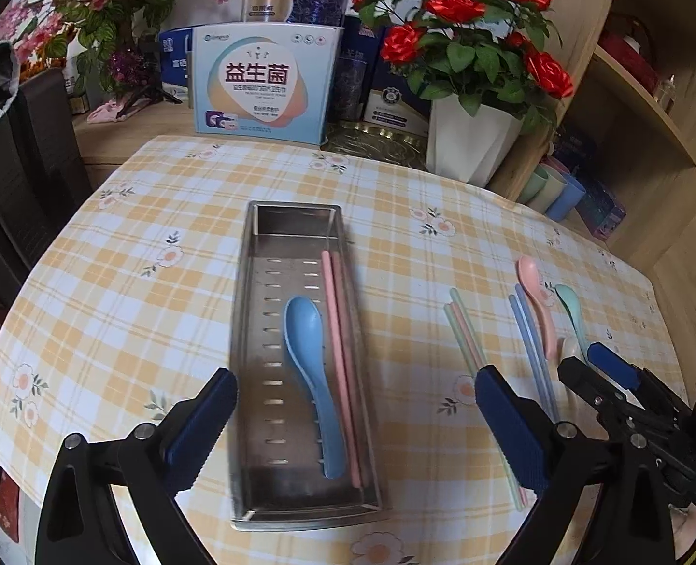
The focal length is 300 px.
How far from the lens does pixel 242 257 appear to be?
0.800ft

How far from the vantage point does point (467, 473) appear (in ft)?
0.655

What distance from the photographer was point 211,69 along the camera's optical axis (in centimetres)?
40.7

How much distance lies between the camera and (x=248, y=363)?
229mm

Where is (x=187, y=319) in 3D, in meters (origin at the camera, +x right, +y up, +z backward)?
(-0.147, -0.033, -0.243)

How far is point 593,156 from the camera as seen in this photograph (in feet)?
1.913

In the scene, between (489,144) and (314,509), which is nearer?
(314,509)

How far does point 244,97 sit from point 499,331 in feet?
1.863

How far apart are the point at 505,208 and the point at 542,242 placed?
0.293 ft

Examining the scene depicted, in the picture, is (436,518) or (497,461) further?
(497,461)

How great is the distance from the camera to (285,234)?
327 mm

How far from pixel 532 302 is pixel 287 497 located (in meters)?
0.359

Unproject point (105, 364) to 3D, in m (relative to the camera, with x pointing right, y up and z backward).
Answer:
(-0.220, -0.074, -0.195)

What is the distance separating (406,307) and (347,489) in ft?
0.598

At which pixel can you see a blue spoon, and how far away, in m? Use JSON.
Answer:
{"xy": [310, 364], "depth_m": 0.226}

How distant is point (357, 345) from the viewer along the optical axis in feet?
0.716

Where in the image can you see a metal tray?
(245, 349)

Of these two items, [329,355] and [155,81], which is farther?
[155,81]

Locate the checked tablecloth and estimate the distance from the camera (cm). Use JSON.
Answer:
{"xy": [139, 277], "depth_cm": 25.8}

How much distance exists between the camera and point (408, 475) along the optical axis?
0.195 m
